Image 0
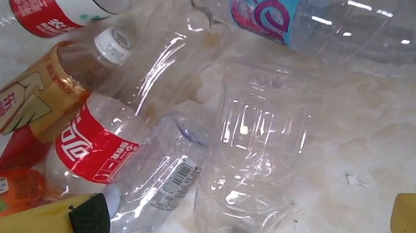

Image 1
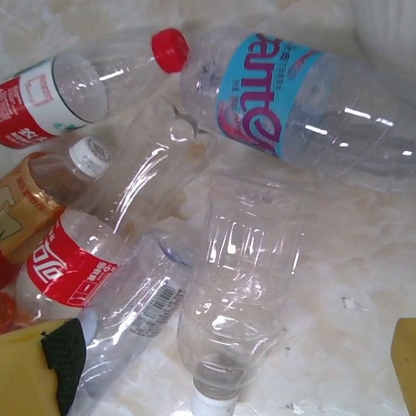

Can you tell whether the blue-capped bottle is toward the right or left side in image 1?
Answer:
Right.
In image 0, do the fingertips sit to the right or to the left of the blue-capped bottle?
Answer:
Left.
